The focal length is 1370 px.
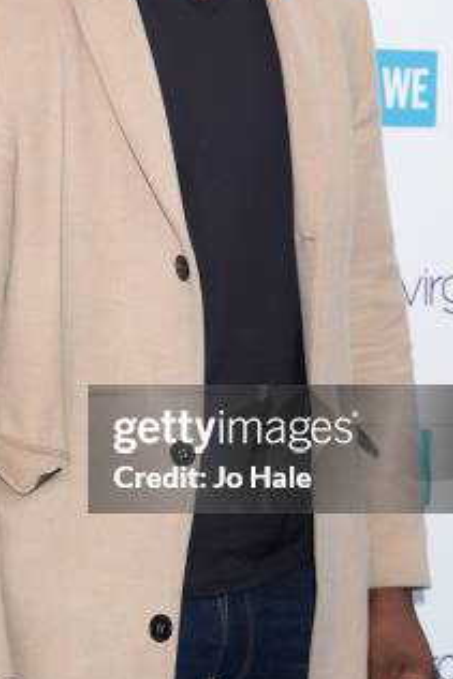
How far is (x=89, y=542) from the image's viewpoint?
1534 millimetres

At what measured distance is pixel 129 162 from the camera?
1515 mm

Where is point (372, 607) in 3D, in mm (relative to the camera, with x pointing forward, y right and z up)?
(1873, 194, -355)

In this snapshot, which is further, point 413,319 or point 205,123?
point 413,319

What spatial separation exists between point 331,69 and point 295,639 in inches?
27.9

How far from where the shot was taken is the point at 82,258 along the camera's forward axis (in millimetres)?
1508

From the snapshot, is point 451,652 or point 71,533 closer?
point 71,533

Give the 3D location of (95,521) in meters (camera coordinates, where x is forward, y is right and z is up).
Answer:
(1.53, -0.14, -0.20)

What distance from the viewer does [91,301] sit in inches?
59.6

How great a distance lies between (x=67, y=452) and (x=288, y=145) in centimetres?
45

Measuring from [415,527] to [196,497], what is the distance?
0.42 meters

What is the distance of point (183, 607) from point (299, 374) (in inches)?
12.0

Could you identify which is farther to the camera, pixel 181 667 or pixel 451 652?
pixel 451 652

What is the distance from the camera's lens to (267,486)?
162 cm

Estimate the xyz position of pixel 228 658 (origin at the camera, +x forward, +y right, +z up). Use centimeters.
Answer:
(160, 0, -36)

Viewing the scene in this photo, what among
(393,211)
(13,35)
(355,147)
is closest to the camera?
(13,35)

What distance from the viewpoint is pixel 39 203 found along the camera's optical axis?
1.49m

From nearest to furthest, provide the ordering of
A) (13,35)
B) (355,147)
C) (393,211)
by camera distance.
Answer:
(13,35) < (355,147) < (393,211)

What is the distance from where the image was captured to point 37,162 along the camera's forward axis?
1487 millimetres

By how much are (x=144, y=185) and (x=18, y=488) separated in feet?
1.19

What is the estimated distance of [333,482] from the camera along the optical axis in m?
1.70

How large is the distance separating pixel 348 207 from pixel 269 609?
0.49m

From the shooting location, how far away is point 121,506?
152cm
